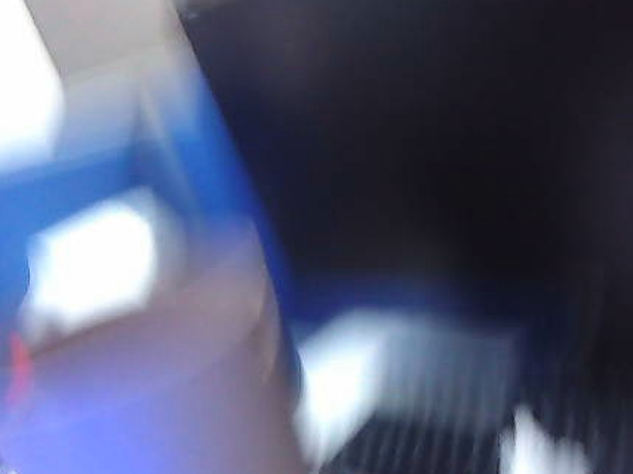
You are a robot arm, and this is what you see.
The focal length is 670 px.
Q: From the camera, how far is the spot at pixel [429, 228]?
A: 523mm.
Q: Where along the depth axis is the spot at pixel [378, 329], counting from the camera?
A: 838mm.
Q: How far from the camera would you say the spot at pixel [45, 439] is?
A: 373mm.
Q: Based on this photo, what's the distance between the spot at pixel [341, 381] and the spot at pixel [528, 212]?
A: 368mm.
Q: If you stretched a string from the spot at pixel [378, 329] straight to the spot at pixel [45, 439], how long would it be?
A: 517mm.
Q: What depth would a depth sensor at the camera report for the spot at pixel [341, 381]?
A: 755mm.
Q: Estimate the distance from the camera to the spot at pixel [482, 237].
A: 493mm.
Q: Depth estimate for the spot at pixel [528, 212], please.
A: 456mm.
